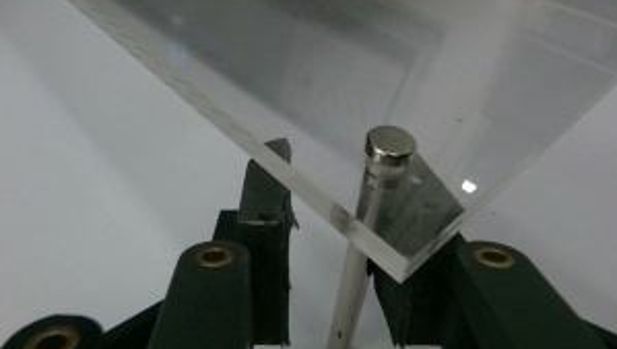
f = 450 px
I need the actual distance from pixel (x=298, y=304) to pixel (x=5, y=172), not the on-screen one.
Options: 123 millimeters | 84 millimeters
Answer:
123 millimeters
Estimate how far pixel (x=195, y=312) lies from pixel (x=118, y=201) in the physical scene.
Options: 51 millimeters | 107 millimeters
Answer:
107 millimeters
What's the distance to pixel (x=554, y=180) from the camera position?
Options: 143 millimeters | 273 millimeters
Answer:
143 millimeters
distance camera pixel (x=67, y=131)
Options: 174 millimeters | 379 millimeters
Answer:
174 millimeters
distance camera pixel (x=5, y=172)
Options: 87 millimeters | 163 millimeters
Answer:
163 millimeters
